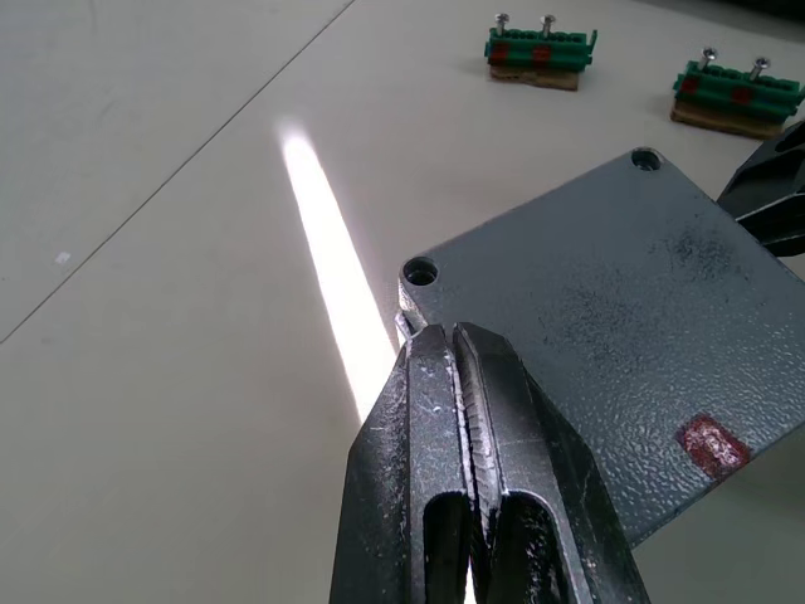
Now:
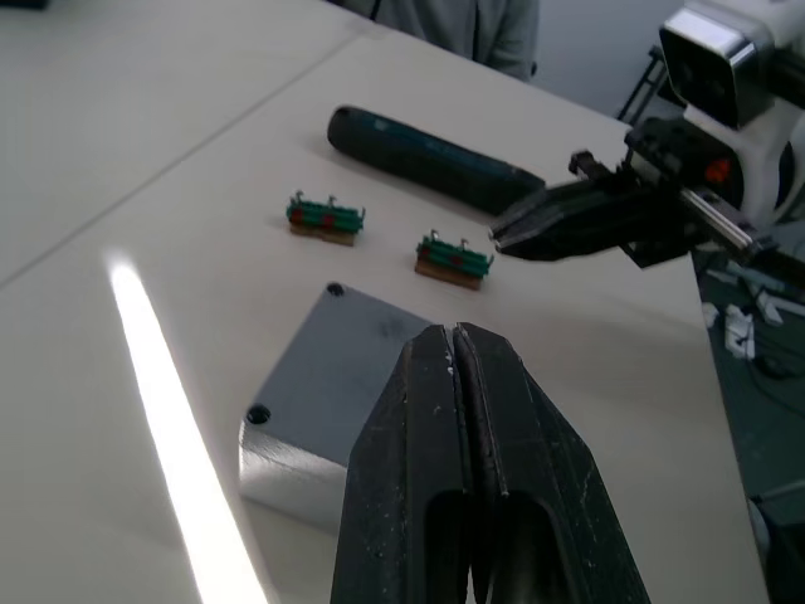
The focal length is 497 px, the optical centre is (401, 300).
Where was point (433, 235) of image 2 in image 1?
[706, 59]
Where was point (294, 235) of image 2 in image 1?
[494, 81]
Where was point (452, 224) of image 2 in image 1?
[726, 43]
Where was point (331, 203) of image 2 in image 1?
[547, 28]
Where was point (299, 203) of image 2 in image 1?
[503, 33]
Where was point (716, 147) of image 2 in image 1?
out of view
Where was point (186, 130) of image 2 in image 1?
out of view
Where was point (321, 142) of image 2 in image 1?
out of view
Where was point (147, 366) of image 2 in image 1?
[326, 261]
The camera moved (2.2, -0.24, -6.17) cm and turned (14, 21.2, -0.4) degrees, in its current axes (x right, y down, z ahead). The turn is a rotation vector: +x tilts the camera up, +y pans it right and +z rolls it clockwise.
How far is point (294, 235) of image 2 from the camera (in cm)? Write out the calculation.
In image 1: (494, 81)
Lens distortion: small
Without the rotation = (494, 81) rotated by (-14, -21.2, 0.4) degrees = (308, 215)
Parallax in y = 215 - 235 = -20 px
Pixels from centre = 215 - 300 = -85 px
Depth = (focal length * move down - pixels from centre * move ahead) / parallax = (497 * (-0.24) - (-85) * (-6.17)) / (-20) = (-119.28 - 524.45) / (-20) = -643.73 / (-20) = 32.2 cm
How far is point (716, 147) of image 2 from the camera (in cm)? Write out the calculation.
In image 1: out of view, so can't triangulate
Estimated depth ≈ 21.4 cm
